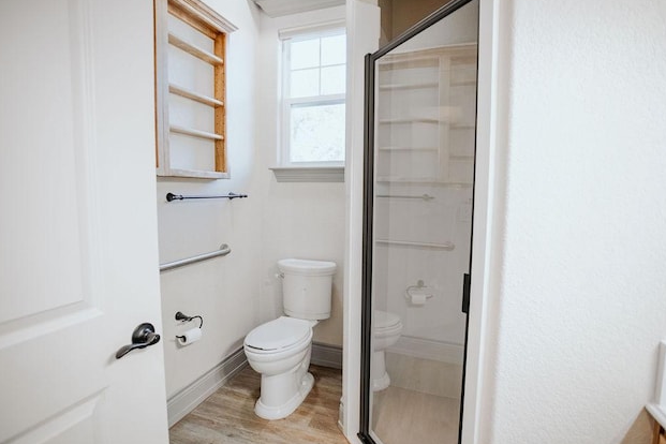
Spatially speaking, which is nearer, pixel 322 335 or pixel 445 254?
pixel 445 254

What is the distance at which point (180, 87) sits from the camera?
6.21 feet

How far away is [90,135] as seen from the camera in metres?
0.78

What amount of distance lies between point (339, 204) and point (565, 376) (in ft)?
5.89

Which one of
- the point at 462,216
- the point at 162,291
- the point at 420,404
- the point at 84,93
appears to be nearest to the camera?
the point at 84,93

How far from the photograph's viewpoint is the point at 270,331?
213cm

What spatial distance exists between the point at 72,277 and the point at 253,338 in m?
1.41

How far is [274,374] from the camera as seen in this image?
200 cm

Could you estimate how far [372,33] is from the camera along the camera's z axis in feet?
5.57

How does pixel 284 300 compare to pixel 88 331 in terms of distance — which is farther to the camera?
pixel 284 300

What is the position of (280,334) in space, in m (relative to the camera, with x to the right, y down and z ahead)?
(-0.32, 0.69, 2.10)

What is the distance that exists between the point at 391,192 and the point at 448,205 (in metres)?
0.36

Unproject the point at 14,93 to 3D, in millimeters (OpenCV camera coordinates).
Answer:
(-605, -244, 653)

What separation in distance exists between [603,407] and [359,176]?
1237 mm

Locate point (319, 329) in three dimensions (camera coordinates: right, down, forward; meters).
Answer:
(-0.11, 0.84, 2.66)

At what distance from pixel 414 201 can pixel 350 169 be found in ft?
1.27

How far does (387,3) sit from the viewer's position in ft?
6.85

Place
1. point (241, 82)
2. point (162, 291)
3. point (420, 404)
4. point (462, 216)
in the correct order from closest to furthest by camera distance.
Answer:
point (462, 216), point (420, 404), point (162, 291), point (241, 82)

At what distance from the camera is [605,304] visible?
2.78 ft

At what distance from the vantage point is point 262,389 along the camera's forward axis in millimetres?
2087

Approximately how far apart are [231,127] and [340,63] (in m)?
0.93

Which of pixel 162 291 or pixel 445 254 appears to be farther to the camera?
pixel 162 291

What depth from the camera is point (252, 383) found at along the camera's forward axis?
7.90 ft
